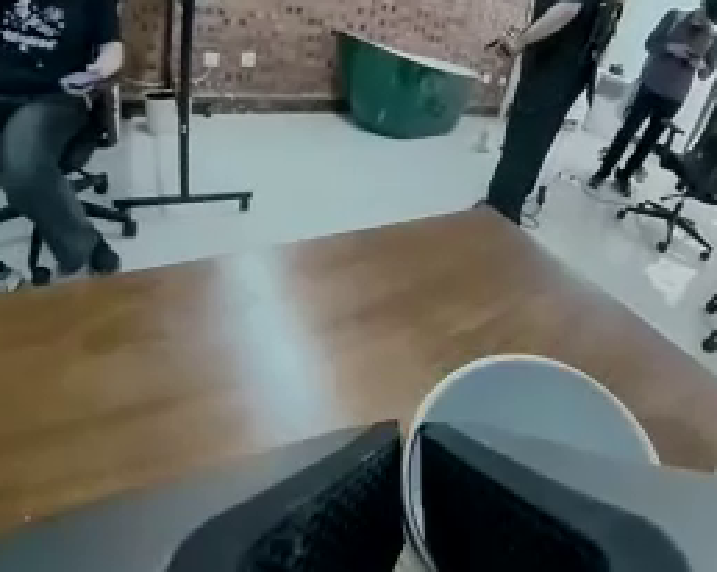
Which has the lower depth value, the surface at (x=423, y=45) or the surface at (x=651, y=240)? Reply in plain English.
The surface at (x=651, y=240) sits closer.
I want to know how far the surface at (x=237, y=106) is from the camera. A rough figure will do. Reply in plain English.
Roughly 2.7 metres.
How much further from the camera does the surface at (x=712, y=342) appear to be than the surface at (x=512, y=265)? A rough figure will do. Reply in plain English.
1.0 metres, approximately.
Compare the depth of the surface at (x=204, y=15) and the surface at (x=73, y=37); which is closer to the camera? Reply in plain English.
The surface at (x=73, y=37) is nearer the lens.
